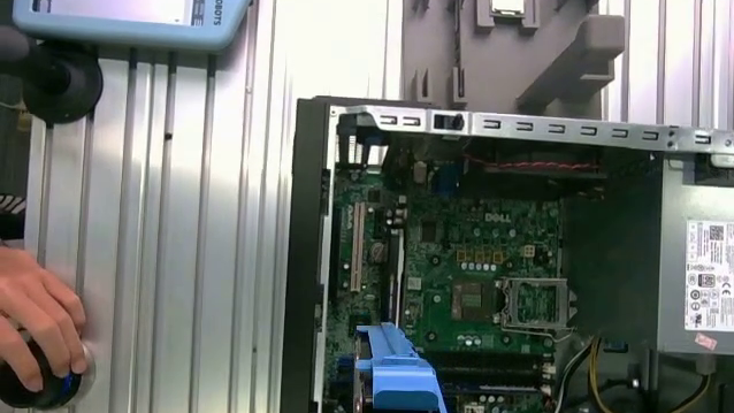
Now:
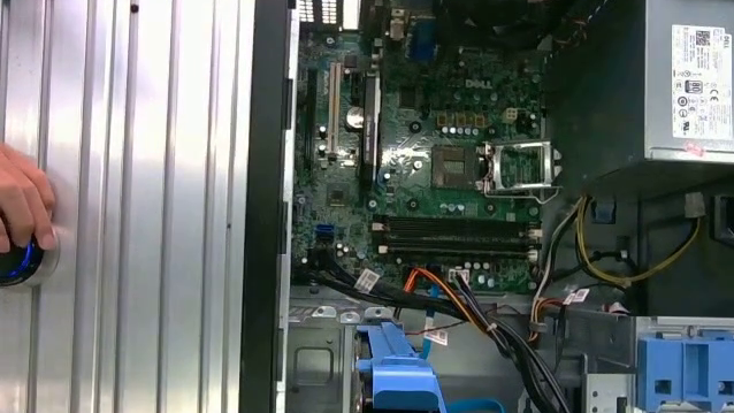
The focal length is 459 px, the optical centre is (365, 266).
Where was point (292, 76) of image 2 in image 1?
[324, 281]
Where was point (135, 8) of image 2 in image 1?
[168, 136]
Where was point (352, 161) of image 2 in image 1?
[374, 295]
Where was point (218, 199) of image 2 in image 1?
[244, 324]
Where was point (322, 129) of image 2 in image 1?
[346, 265]
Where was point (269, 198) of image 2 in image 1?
[301, 401]
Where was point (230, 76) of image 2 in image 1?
[258, 204]
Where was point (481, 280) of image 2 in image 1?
[495, 412]
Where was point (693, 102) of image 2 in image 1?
[705, 296]
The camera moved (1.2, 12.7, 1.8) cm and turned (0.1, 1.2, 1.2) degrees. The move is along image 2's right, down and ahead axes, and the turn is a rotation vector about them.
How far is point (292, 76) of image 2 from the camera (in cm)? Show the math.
Match in image 1: (324, 281)
Lens distortion: small
With the camera's turn undone = (324, 281) rotated by (-0.1, -1.2, -1.2) degrees = (315, 283)
Shift in y = 283 - 76 = 207 px
Pixels from centre = 283 - 266 = 17 px
Depth = (focal length * move down - pixels from centre * move ahead) / shift = (459 * 12.7 - 17 * 1.8) / 207 = (5829.3 - 30.6) / 207 = 5798.7 / 207 = 28.0 cm
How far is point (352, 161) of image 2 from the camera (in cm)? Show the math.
Match in image 1: (374, 295)
Lens distortion: small
With the camera's turn undone = (374, 295) rotated by (-0.1, -1.2, -1.2) degrees = (365, 296)
Shift in y = 296 - 161 = 135 px
Pixels from centre = 296 - 266 = 30 px
Depth = (focal length * move down - pixels from centre * move ahead) / shift = (459 * 12.7 - 30 * 1.8) / 135 = (5829.3 - 54) / 135 = 5775.3 / 135 = 42.8 cm
